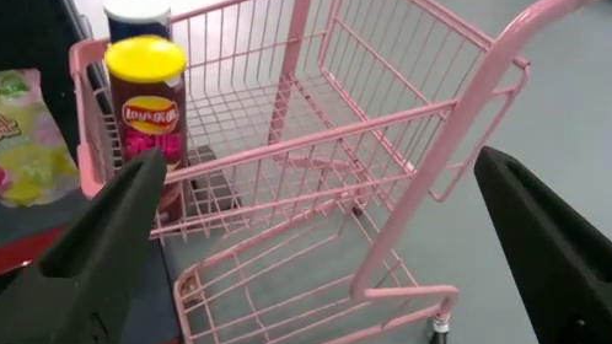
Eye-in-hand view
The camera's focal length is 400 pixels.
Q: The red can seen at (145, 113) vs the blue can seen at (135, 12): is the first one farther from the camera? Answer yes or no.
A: No
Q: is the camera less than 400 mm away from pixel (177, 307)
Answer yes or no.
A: No
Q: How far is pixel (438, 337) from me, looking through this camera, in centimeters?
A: 95.0
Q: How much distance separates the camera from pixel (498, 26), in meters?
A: 2.065
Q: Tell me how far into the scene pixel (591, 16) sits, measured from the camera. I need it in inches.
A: 82.4
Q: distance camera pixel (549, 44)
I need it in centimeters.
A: 191.3
